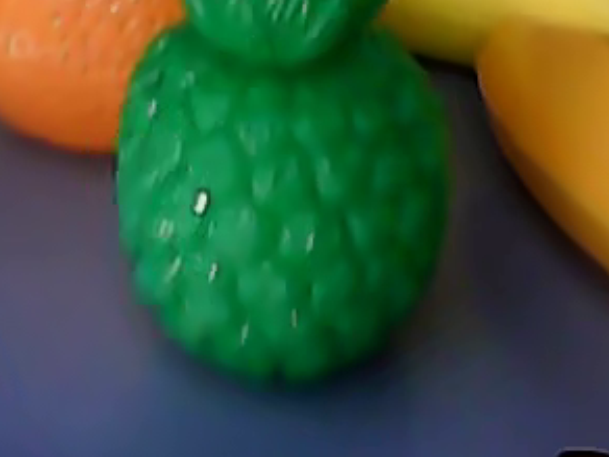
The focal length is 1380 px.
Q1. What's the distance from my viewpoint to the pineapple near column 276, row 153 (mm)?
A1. It's about 145mm away.

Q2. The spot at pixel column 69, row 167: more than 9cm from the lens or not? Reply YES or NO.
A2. YES

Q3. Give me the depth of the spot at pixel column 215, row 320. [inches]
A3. 6.1in or so.

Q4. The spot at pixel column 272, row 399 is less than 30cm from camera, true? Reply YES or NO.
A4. YES

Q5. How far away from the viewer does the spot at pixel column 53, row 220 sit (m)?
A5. Around 0.199m.

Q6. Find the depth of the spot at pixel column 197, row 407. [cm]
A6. 16.2cm from the camera.

